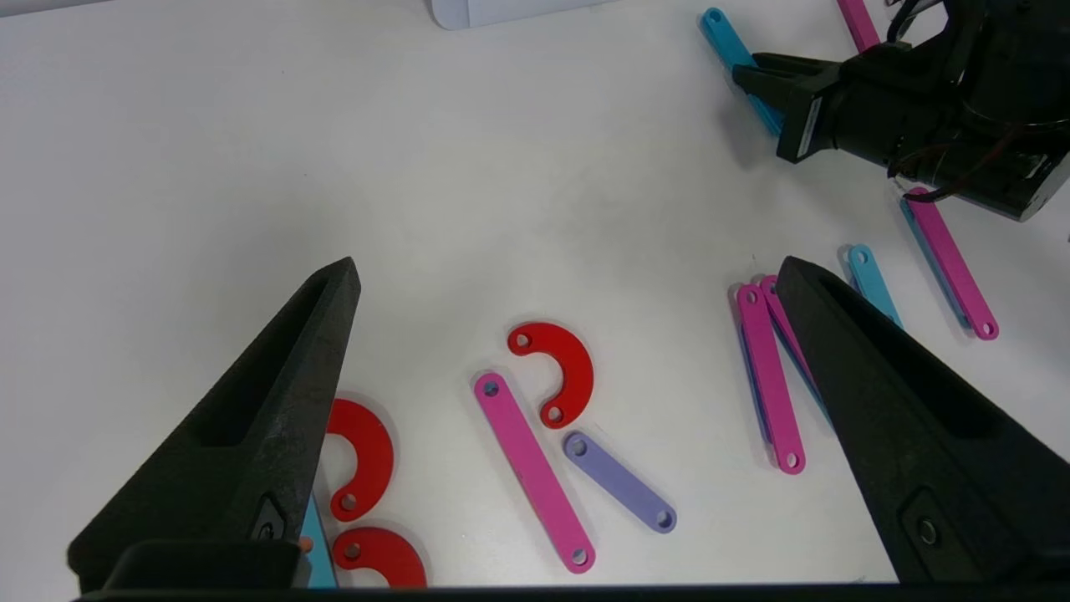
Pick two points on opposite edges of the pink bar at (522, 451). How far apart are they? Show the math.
True span ≈ 13.1 cm
Edge pixels: (483, 376), (586, 570)
Span in the image = √((586 − 483)² + (570 − 376)²) = 220 px
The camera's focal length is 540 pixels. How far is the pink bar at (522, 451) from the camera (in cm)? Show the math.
Distance from the camera = focal length × true span ÷ span in the image = 540 × 13.1 ÷ 220 = 32.2 cm
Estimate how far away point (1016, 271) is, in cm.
43.9
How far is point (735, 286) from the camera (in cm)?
38.7
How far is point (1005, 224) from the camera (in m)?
0.45
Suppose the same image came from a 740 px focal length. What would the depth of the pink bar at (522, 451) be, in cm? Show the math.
Distance from the camera = focal length × true span ÷ span in the image = 740 × 13.1 ÷ 220 = 44.1 cm
